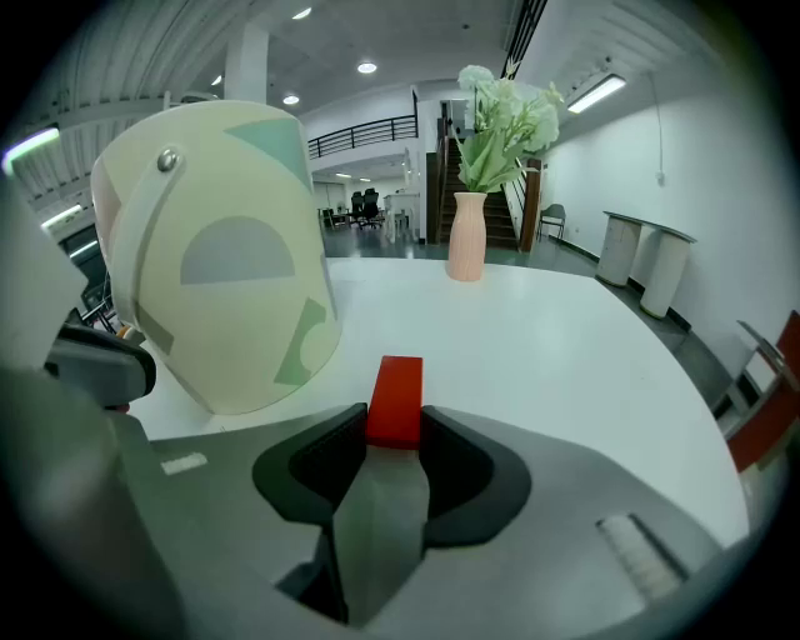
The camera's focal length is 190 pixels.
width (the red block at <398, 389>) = 3.0 centimetres
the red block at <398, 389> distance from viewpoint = 11.3 centimetres
